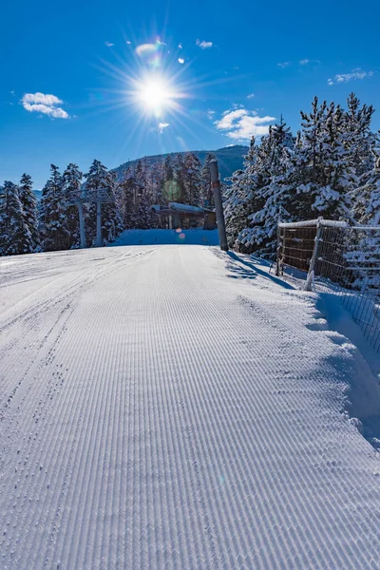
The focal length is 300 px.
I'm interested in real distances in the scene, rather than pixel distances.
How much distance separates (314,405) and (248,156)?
14.4m

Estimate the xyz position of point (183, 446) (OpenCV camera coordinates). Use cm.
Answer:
(-3, 78, 146)

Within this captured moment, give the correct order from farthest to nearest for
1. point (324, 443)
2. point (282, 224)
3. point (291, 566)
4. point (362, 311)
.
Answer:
point (282, 224) > point (362, 311) > point (324, 443) > point (291, 566)

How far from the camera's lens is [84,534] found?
1086mm

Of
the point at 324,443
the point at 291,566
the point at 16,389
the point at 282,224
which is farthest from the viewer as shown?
the point at 282,224

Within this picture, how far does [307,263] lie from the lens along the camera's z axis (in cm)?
646

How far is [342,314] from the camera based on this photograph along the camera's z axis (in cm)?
376

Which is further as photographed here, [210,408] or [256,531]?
[210,408]

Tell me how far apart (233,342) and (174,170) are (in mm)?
42166

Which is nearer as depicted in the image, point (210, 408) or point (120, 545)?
point (120, 545)

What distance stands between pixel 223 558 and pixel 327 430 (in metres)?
0.87

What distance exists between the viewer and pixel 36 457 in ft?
4.57

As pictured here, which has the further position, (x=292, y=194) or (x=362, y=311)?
(x=292, y=194)

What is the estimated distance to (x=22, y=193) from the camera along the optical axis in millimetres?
25547

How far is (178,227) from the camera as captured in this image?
35688mm

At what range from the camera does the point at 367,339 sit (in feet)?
12.5

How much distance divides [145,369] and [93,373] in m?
0.35

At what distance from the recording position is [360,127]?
2330cm

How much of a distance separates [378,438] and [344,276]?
5.34m

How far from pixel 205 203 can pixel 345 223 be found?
155 feet

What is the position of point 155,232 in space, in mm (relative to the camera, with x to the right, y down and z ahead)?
(-3529, -5367, 30672)

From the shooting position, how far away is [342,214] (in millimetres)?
8922

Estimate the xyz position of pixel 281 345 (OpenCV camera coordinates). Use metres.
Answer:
(0.75, 0.49, 2.45)
